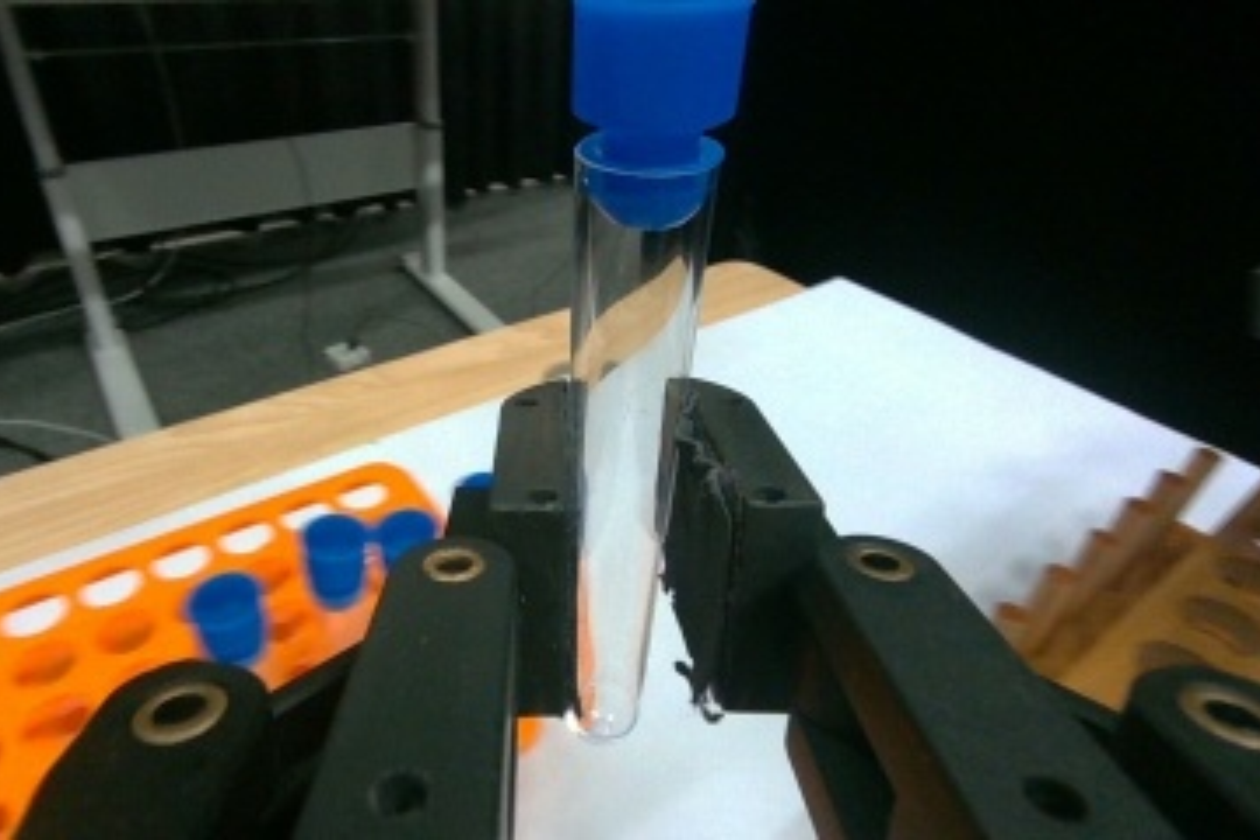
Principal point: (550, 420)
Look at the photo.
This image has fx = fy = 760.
### What is the camera-relative position of the blue-capped test tube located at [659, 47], in inches, with the axes x forward, y left, z up?
(2.1, -0.3, 1.0)

